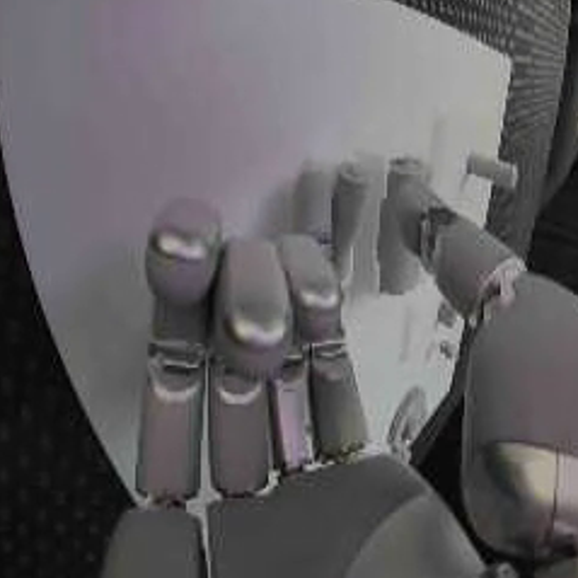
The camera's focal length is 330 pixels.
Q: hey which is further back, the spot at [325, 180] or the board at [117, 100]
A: The more distant is the spot at [325, 180].
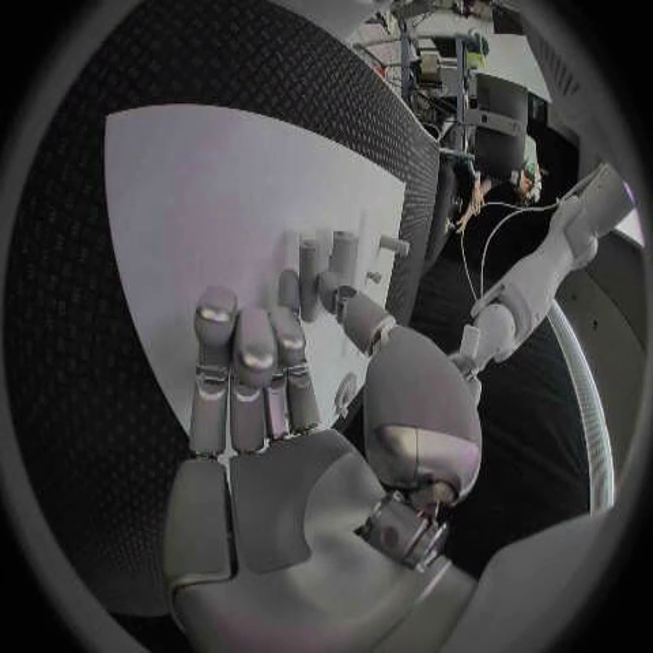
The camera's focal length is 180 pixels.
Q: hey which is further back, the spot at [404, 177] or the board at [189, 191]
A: The more distant is the spot at [404, 177].
